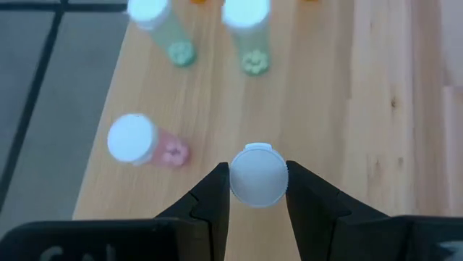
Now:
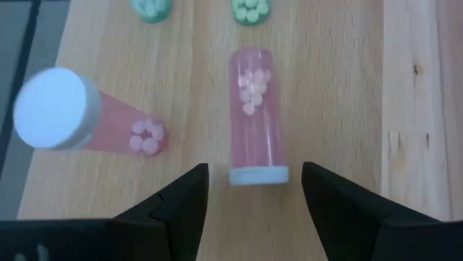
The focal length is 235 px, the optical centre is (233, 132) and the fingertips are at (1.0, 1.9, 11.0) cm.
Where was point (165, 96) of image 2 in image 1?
[189, 124]
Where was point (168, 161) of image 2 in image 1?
[190, 171]
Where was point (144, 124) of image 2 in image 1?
[175, 145]
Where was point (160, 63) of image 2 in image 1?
[186, 98]
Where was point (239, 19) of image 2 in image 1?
[246, 70]
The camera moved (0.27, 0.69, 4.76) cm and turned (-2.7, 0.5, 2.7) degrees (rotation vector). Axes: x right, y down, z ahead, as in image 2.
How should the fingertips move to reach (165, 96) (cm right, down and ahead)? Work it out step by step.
Match in image 1: (189, 124)
Lens distortion: small
Corrected for the turn = (189, 124) rotated by (2.7, -0.5, -2.7) degrees = (186, 115)
Disparity in x = 186 - 165 = 21 px
Pixels from centre = 186 - 233 = -47 px
Depth = (focal length * move right - pixels from centre * move ahead) / disparity = (235 * 0.27 - (-47) * 4.76) / 21 = (63.45 - (-223.72)) / 21 = 287.17 / 21 = 13.7 cm
Right of the camera = (x - centre x) * depth / focal length = (165 - 233) * 13.7 / 235 = -4.0 cm
Down from the camera = (y - centre y) * depth / focal length = (96 - 132) * 13.7 / 235 = -2.1 cm
Offset = (right, down, depth) - fingertips = (-4.0, -2.1, 13.7) - (1.0, 1.9, 11.0) = (-5.0, -4.0, 2.7) cm
Between the fingers? no
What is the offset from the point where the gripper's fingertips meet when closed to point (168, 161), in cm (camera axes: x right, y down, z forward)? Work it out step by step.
Match in image 1: (190, 171)
Lens distortion: small
Corrected for the turn = (190, 171) rotated by (2.7, -0.5, -2.7) degrees = (190, 162)
Disparity in x = 190 - 168 = 22 px
Pixels from centre = 190 - 233 = -43 px
Depth = (focal length * move right - pixels from centre * move ahead) / disparity = (235 * 0.27 - (-43) * 4.76) / 22 = (63.45 - (-204.68)) / 22 = 268.13 / 22 = 12.2 cm
Right of the camera = (x - centre x) * depth / focal length = (168 - 233) * 12.2 / 235 = -3.4 cm
Down from the camera = (y - centre y) * depth / focal length = (161 - 132) * 12.2 / 235 = 1.5 cm
Offset = (right, down, depth) - fingertips = (-3.4, 1.5, 12.2) - (1.0, 1.9, 11.0) = (-4.4, -0.4, 1.2) cm
Between the fingers? maybe
